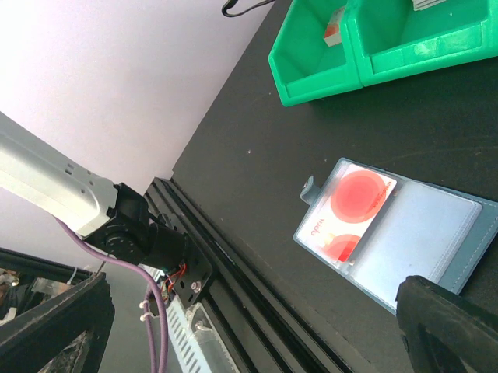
**Question:** Suppose I mirror this picture across its horizontal axis. Would the red-marked card @ (341, 217) then appear on the left or right?
**Answer:** right

**Question:** After flipping this image so left swaps with right, is the red circle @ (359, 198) on the right or left?
**Answer:** left

